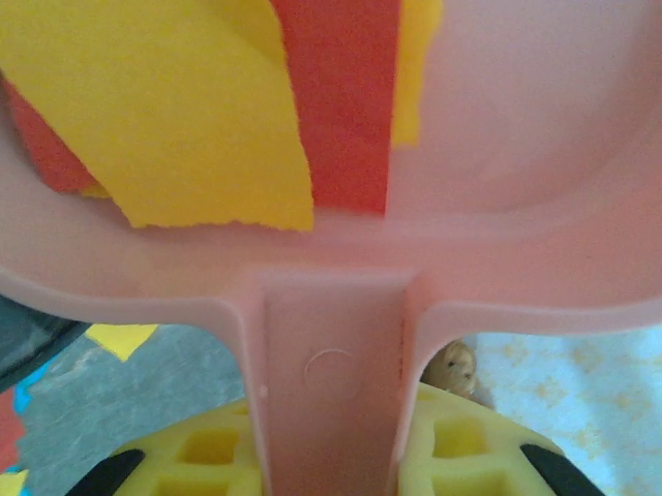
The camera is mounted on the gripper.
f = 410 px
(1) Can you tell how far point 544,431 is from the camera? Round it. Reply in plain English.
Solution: About 29 inches from the camera.
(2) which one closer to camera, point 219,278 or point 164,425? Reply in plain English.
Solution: Point 219,278 is in front.
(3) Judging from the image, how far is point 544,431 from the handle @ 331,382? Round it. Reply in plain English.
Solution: About 33 inches, straight-line.
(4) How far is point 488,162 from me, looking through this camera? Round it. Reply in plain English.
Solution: Estimated at 3 inches.
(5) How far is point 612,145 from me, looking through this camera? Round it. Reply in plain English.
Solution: It's about 3 inches away.
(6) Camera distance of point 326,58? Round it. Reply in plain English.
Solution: Close to 3 inches.
